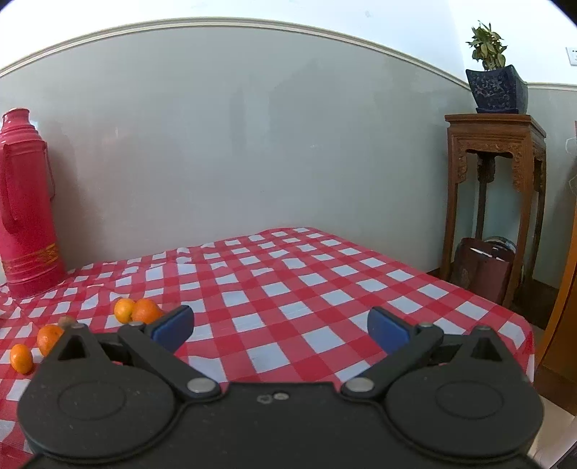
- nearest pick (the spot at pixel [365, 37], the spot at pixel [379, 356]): the spot at pixel [379, 356]
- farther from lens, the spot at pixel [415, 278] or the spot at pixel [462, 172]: the spot at pixel [462, 172]
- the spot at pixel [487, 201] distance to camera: 87 cm
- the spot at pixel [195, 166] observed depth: 54 cm
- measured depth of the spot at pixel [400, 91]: 70 cm
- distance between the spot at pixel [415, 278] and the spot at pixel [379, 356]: 17 cm
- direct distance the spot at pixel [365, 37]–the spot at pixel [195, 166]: 65 cm
